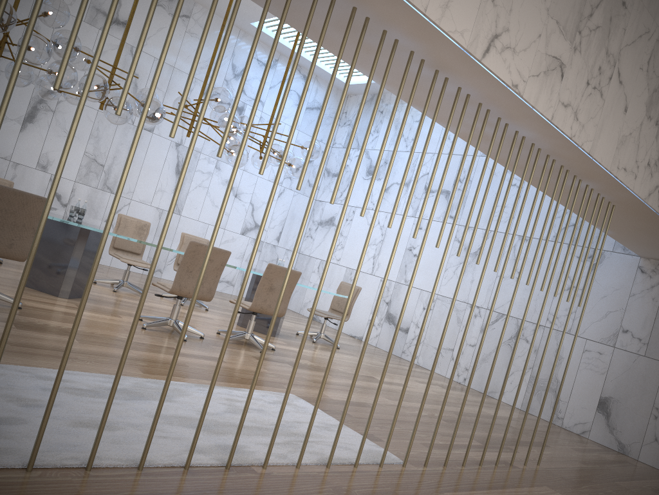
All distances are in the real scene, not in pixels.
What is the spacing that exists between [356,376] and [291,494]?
80cm

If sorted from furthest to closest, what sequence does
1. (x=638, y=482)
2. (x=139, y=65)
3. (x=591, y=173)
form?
(x=139, y=65), (x=638, y=482), (x=591, y=173)

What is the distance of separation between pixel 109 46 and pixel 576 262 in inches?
321

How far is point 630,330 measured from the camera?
744 centimetres

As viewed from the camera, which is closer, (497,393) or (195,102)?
(497,393)

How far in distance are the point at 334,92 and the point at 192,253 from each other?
26.0ft

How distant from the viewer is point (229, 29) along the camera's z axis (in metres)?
2.51

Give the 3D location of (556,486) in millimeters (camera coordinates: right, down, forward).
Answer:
(1819, 1917, 4577)

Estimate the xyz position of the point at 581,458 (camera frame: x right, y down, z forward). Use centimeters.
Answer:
(267, 223, 605)

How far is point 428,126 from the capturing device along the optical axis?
10910 millimetres

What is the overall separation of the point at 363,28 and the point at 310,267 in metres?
9.56

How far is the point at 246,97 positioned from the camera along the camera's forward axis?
11305 millimetres

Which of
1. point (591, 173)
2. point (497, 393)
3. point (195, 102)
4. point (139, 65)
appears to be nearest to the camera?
point (591, 173)

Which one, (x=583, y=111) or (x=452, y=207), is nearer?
(x=583, y=111)

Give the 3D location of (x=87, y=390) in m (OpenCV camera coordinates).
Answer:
(-1.43, 0.84, 3.36)

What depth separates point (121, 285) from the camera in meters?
7.68

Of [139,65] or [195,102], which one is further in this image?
[195,102]

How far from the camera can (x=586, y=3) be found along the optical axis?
3.82 metres

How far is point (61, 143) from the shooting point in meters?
9.29

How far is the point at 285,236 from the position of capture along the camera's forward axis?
12484mm

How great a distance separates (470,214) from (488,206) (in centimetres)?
590

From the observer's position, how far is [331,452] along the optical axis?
339cm

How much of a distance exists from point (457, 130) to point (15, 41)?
7.87 m
